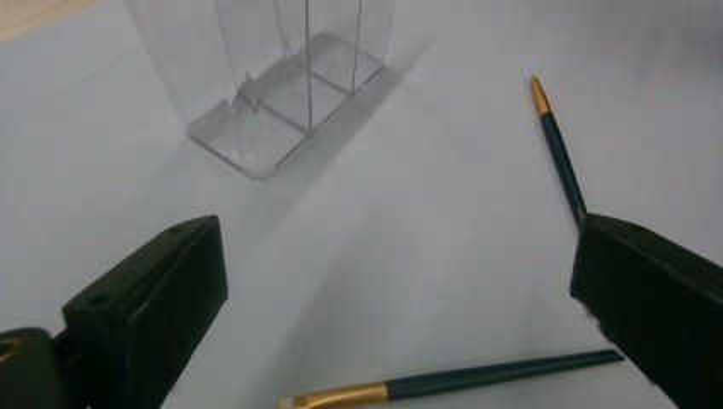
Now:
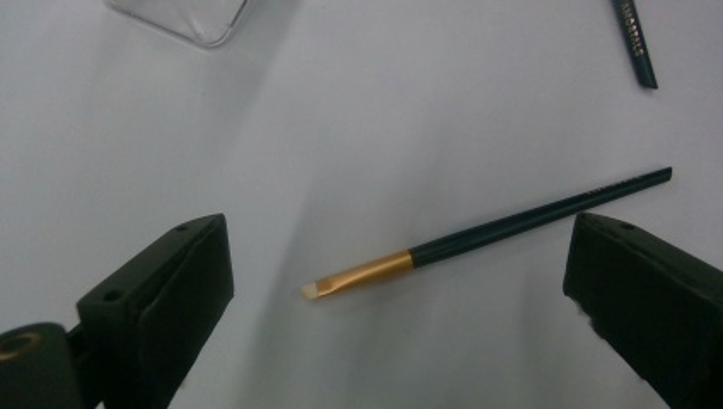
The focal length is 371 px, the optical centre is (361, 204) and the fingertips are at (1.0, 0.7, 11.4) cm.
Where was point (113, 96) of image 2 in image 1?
[164, 198]
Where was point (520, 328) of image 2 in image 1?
out of view
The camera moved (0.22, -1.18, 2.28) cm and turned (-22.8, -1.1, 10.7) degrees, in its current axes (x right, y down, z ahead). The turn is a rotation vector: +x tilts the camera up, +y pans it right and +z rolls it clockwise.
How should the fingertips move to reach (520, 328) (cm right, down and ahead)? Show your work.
In image 1: out of view, so can't triangulate
Depth ≈ 13.5 cm
Right of the camera = (x - centre x) × depth / focal length = (520 - 361) × 13.5 / 371 = 5.8 cm
Down from the camera = (y - centre y) × depth / focal length = (328 - 204) × 13.5 / 371 = 4.5 cm
Offset = (right, down, depth) - fingertips = (5.8, 4.5, 13.5) - (1.0, 0.7, 11.4) = (4.8, 3.8, 2.1) cm
Would the fingertips close on that exact spot? no
